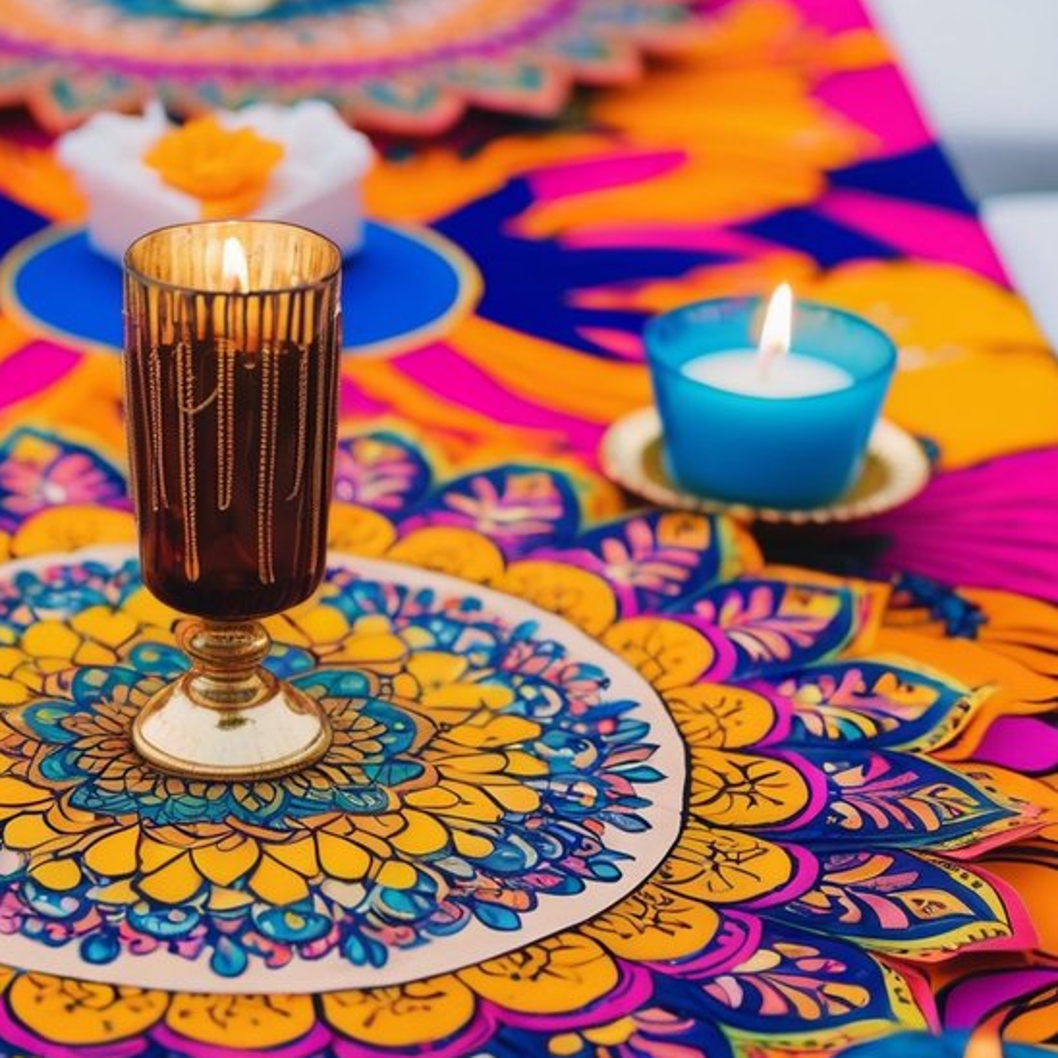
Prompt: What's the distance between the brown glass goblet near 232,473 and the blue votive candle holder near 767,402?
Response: 26 cm

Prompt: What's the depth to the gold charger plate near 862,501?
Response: 154 cm

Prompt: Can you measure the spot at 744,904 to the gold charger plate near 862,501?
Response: 25 cm

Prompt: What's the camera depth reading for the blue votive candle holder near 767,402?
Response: 152 cm

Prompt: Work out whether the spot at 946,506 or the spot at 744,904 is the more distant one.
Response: The spot at 946,506

